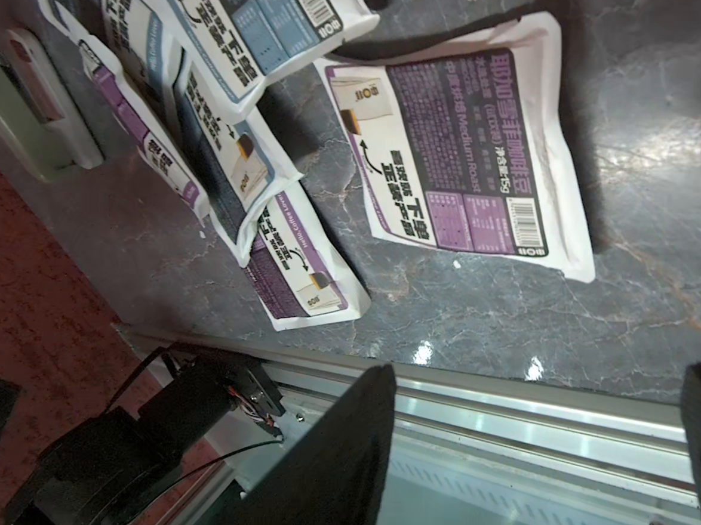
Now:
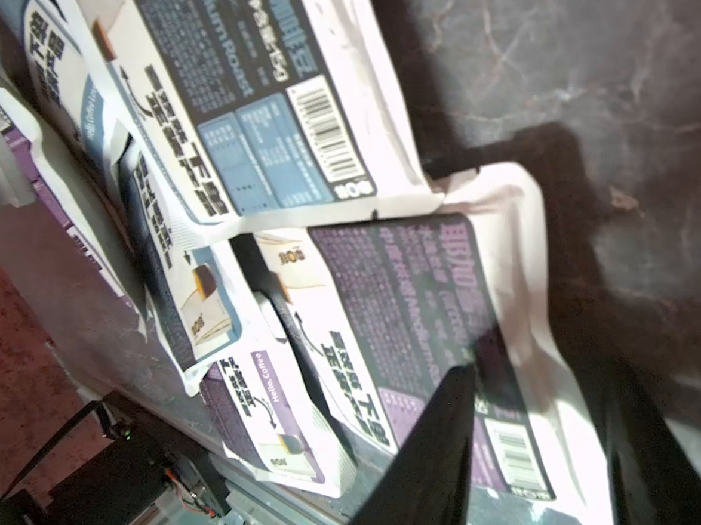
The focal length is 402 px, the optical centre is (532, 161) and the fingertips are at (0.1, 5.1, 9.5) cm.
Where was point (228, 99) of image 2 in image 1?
out of view
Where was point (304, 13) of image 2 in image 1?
out of view
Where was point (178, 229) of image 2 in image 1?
[223, 113]
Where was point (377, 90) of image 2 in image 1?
out of view
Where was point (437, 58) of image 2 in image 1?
out of view
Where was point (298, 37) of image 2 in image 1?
out of view
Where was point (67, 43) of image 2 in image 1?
out of view
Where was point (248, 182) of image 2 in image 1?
[267, 45]
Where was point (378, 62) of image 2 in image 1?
out of view
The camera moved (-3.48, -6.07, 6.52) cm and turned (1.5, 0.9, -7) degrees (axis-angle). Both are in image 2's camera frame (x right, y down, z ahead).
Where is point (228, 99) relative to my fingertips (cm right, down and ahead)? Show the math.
Match in image 1: out of view, so can't triangulate
Estimated depth ≈ 10.1 cm
Right of the camera = (x - centre x) · depth / focal length = (228 - 532) · 10.1 / 402 = -7.6 cm
Down from the camera = (y - centre y) · depth / focal length = (99 - 161) · 10.1 / 402 = -1.6 cm
Offset = (right, down, depth) - fingertips = (-7.6, -1.6, 10.1) - (0.1, 5.1, 9.5) = (-7.7, -6.7, 0.6) cm
Between the fingers? no
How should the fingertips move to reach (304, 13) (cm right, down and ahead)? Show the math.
Match in image 1: out of view, so can't triangulate
Estimated depth ≈ 8.2 cm
Right of the camera ≈ -4.6 cm
Down from the camera ≈ -2.8 cm
Offset = (right, down, depth) - fingertips = (-4.6, -2.8, 8.2) - (0.1, 5.1, 9.5) = (-4.7, -7.9, -1.3) cm
Between the fingers? no
